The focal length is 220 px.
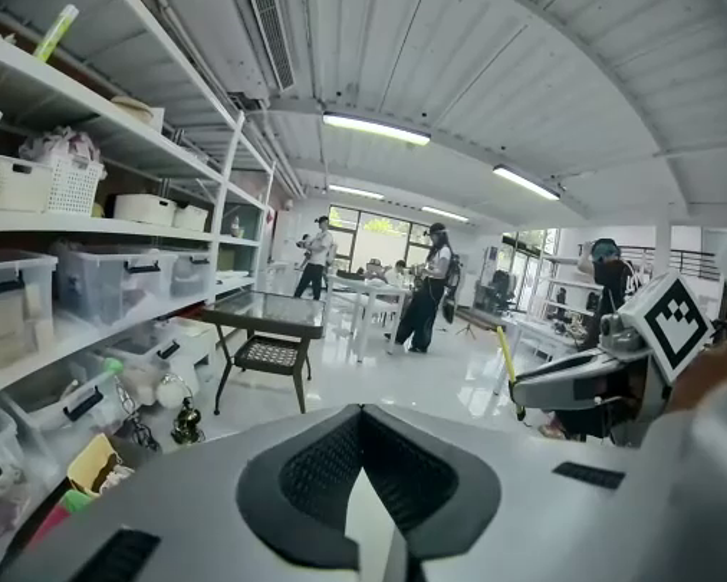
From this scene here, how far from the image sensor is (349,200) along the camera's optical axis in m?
4.61

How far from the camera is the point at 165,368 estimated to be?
31.44 inches

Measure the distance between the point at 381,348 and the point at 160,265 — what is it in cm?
237.0

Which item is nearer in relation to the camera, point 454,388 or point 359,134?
point 454,388

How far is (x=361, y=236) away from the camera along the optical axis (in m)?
4.69

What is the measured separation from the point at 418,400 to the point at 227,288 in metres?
1.90

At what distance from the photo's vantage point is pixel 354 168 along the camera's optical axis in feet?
13.30

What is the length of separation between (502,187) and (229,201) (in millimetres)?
4230

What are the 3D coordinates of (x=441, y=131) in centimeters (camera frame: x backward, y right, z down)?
(-238.6, 100.6, -206.9)

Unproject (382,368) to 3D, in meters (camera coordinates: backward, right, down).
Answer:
(-2.119, 0.197, 0.788)

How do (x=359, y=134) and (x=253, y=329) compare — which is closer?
(x=253, y=329)

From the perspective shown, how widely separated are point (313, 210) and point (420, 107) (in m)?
3.15

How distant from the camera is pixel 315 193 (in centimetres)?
462.4

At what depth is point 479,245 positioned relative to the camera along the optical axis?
4831mm

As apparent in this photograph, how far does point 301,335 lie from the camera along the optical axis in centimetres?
99.4

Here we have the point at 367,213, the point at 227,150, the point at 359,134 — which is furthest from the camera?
the point at 367,213

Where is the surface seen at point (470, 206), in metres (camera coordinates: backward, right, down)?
(-4.383, 2.356, -1.889)

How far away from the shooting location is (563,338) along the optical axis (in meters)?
1.33

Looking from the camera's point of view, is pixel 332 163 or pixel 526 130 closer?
pixel 526 130

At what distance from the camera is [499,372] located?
2374 mm

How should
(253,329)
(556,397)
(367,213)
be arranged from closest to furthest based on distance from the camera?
(556,397)
(253,329)
(367,213)

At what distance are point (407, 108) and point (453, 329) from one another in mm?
3828

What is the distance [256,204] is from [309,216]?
2.73 m
